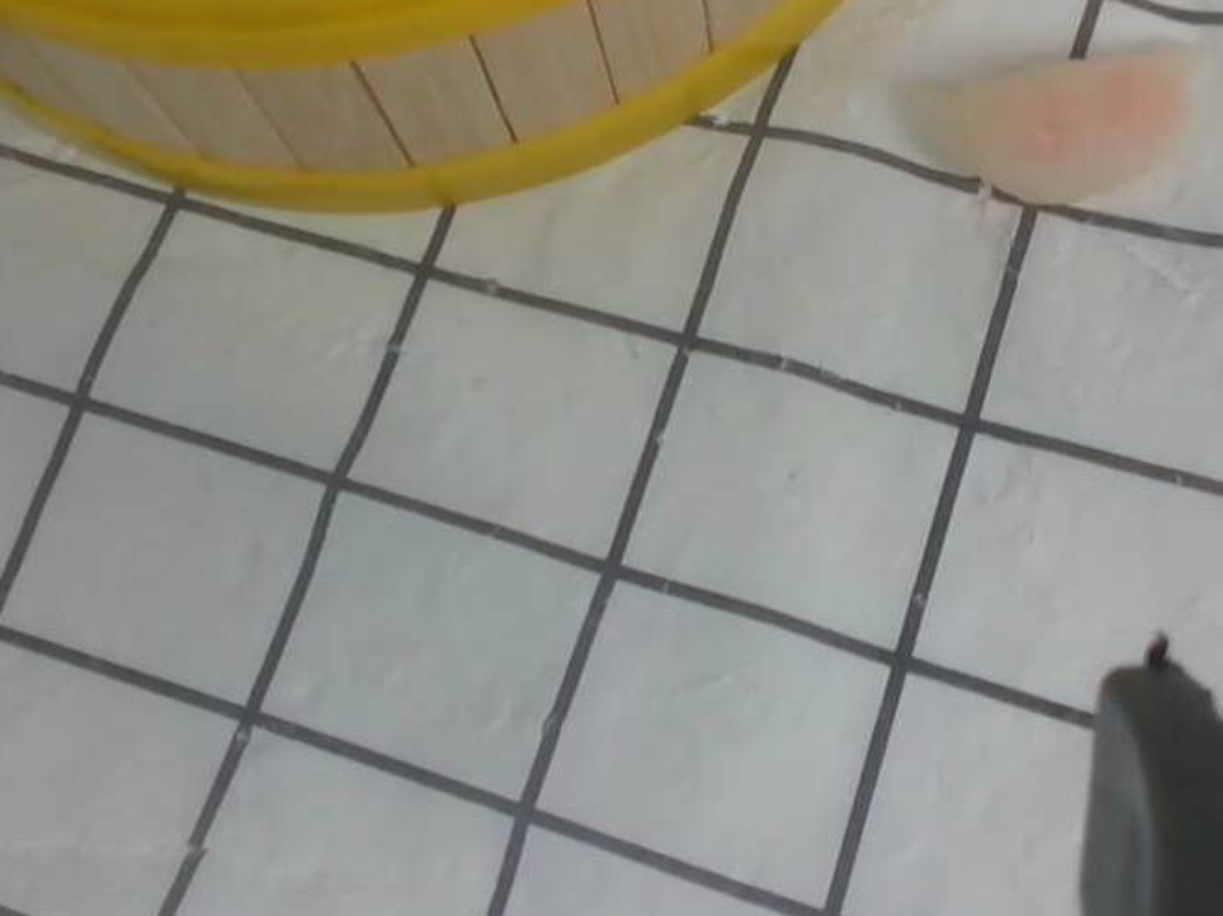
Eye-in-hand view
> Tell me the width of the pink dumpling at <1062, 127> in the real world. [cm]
2 cm wide.
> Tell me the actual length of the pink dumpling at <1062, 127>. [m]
My estimate is 0.04 m.
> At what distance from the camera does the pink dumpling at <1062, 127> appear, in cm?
The pink dumpling at <1062, 127> sits about 27 cm away.
